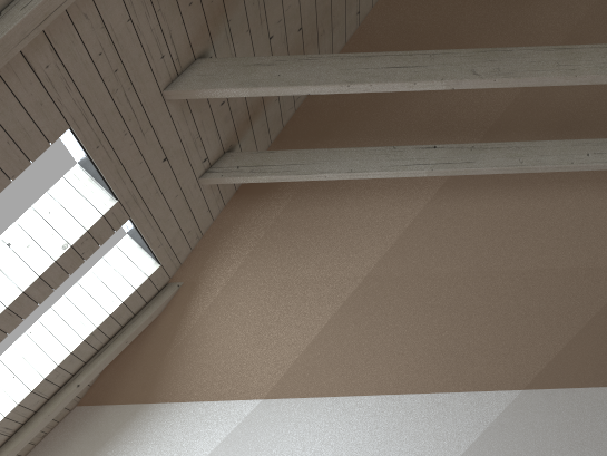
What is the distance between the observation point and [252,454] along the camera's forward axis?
145 inches

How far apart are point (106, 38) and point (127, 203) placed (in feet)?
2.42

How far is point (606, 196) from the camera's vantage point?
3472mm

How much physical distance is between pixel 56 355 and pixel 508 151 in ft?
5.40

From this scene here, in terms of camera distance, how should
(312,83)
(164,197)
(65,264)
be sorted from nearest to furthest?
1. (312,83)
2. (65,264)
3. (164,197)

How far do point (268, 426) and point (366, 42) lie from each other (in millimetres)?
1450

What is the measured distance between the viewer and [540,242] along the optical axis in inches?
139

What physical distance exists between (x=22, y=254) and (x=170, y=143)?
517 millimetres

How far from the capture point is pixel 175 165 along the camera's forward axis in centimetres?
296

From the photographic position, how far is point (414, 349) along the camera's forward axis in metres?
3.67

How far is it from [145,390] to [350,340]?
815mm

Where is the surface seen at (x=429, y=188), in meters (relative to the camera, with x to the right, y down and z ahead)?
(0.44, -0.13, 3.48)

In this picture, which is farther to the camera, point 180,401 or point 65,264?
point 180,401

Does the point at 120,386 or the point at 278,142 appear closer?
the point at 278,142

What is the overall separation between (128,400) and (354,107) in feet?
4.63

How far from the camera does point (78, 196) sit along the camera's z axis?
2833 mm

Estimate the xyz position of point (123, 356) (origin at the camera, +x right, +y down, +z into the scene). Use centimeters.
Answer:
(-68, 48, 370)

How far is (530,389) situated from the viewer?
3713 mm

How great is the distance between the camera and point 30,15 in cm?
191

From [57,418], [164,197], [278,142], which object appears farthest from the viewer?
[57,418]

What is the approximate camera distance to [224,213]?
3520mm

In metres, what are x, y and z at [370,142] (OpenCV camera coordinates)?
(0.23, -0.29, 3.43)

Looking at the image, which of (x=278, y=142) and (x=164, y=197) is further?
(x=278, y=142)
